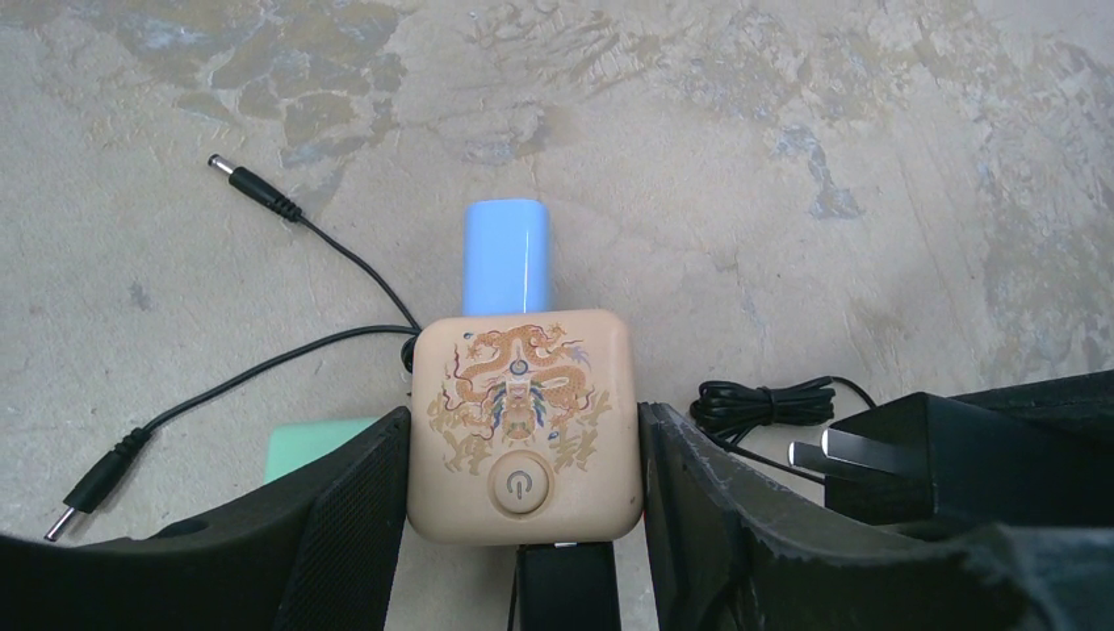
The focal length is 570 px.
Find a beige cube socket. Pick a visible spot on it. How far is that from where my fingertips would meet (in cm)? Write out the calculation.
Where the fingertips would meet: at (535, 413), depth ≈ 14.8 cm
Beige cube socket: at (523, 434), depth ≈ 13.3 cm
Ahead = object depth - fingertip depth = 13.3 - 14.8 = -1.5 cm
Right of the fingertips ≈ -0.2 cm
Down from the fingertips ≈ 0.3 cm
Total distance = √(ahead² + right² + down²) = √((-1.5)² + (-0.2)² + 0.3²) = 1.5 cm
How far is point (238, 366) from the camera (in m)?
0.191
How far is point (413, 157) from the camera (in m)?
0.231
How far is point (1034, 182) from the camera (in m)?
0.332
